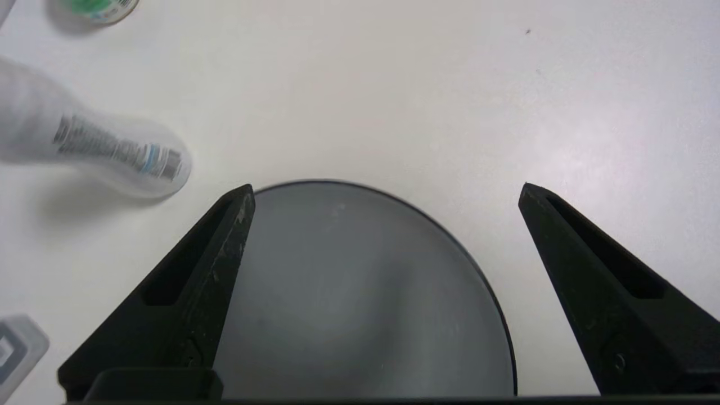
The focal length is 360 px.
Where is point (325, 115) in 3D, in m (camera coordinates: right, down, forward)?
(-0.022, -0.059, 0.254)

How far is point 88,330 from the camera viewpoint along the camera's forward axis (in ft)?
0.853

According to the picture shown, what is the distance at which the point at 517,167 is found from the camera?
9.03 inches

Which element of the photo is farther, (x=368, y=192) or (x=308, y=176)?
(x=308, y=176)

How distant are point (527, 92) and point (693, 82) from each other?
0.312ft

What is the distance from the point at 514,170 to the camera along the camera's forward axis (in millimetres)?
229

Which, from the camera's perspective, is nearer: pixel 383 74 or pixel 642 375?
pixel 642 375

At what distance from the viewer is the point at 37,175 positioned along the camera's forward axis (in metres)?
0.282

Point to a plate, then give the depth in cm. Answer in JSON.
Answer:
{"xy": [349, 293], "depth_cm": 23.0}

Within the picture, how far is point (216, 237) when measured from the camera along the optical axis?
9.3 cm

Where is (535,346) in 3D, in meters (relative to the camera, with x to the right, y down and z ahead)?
(0.108, 0.088, 0.216)

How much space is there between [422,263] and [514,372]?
78 millimetres

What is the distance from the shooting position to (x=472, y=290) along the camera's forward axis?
0.207 meters

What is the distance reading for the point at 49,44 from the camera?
0.294 m

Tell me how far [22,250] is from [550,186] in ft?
1.258

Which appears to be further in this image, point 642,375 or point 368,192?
point 368,192

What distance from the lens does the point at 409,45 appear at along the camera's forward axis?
0.250 m

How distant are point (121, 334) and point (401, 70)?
227 millimetres
